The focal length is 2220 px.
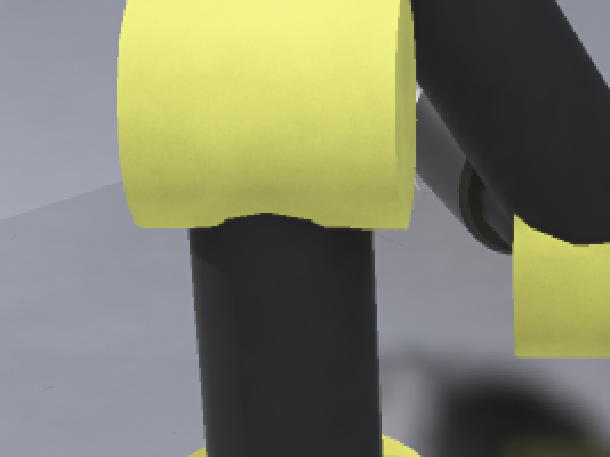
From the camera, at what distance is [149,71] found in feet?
2.206

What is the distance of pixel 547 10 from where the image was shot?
0.794 meters

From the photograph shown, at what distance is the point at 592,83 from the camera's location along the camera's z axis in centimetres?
80.8

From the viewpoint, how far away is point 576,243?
81.9 centimetres

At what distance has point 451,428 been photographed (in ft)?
2.841

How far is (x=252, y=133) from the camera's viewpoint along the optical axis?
0.668m

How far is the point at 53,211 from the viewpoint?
1.101 metres

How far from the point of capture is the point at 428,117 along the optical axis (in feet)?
3.038

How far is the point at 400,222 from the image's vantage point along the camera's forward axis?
0.687 m
